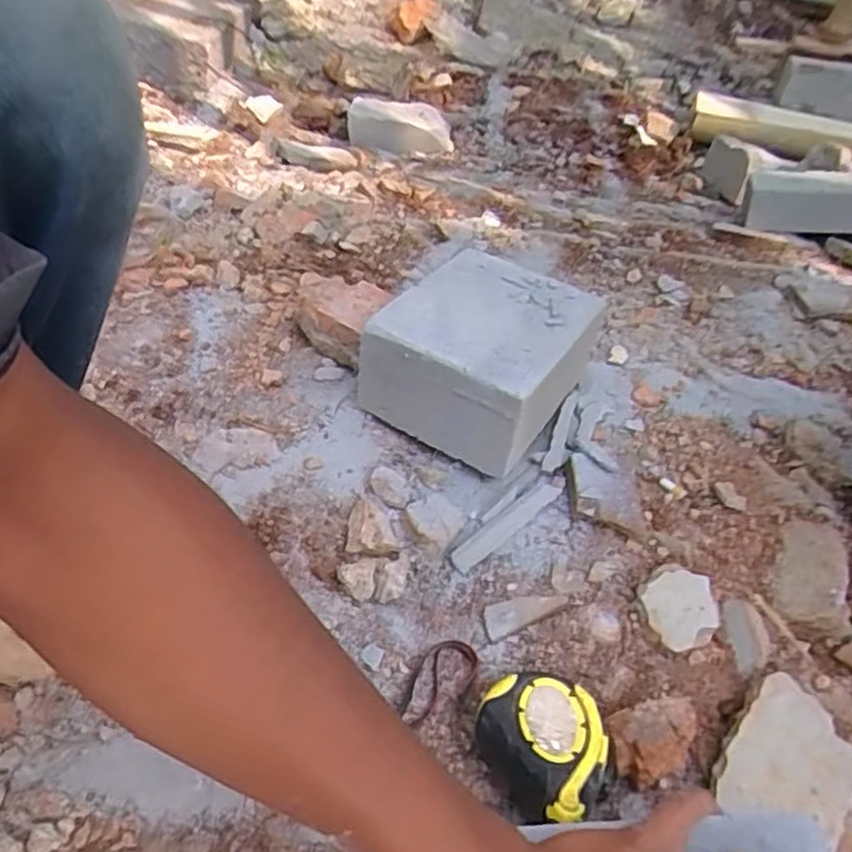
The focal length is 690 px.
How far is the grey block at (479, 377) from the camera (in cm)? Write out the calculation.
Edges: (378, 311), (563, 402)
Physical size: about 20.3 cm
Size in pixels = sqrt((563 - 378)^2 + (402 - 311)^2) = 206 px
Depth = focal length * physical size / size in pixels = 690 * 20.3 / 206 = 68.0 cm
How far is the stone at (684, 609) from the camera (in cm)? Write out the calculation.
Edges: (663, 566), (693, 650)
Physical size: about 7.1 cm
Size in pixels = sqrt((693 - 663)^2 + (650 - 566)^2) = 89 px
Depth = focal length * physical size / size in pixels = 690 * 7.1 / 89 = 55.0 cm
